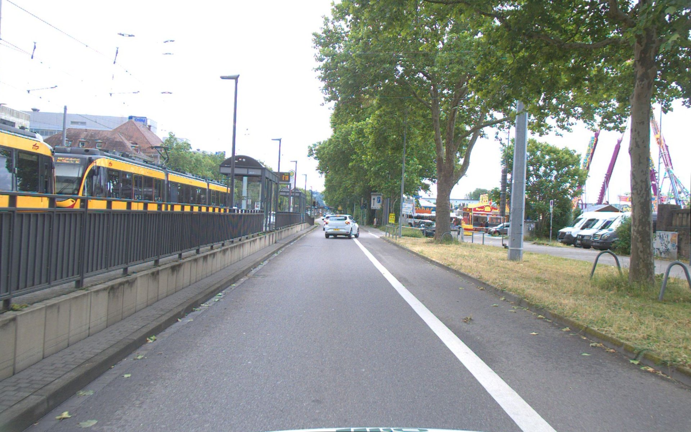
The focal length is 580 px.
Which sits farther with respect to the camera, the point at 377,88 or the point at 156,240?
the point at 377,88

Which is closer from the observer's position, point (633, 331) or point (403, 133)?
point (633, 331)

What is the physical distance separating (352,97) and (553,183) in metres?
26.2

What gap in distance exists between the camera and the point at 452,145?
3366 cm

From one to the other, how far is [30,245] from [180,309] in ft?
11.3

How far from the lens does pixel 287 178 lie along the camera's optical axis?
38723 millimetres

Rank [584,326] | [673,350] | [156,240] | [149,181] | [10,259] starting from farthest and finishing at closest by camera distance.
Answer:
[149,181] → [156,240] → [584,326] → [673,350] → [10,259]

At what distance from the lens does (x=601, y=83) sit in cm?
1729

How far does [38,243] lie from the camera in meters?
5.27

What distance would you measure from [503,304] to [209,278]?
6.00 m

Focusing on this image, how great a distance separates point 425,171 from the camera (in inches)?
2339

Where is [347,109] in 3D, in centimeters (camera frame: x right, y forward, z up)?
(-21, 3273, 550)

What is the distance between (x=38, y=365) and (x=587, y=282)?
11513mm

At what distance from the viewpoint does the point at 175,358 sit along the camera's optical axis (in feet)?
19.9

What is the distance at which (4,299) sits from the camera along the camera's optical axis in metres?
4.73

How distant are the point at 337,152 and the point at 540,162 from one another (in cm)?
2854

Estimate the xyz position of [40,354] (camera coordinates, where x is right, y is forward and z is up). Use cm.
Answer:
(-274, 513, -119)

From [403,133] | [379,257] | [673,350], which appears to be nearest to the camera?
[673,350]

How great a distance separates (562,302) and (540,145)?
47251 mm

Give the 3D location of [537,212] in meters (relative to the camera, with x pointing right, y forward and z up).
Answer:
(17.41, 54.42, 0.03)

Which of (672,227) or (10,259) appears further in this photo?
(672,227)

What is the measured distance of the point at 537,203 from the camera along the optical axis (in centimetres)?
5196

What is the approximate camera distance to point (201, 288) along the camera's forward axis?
10469 millimetres
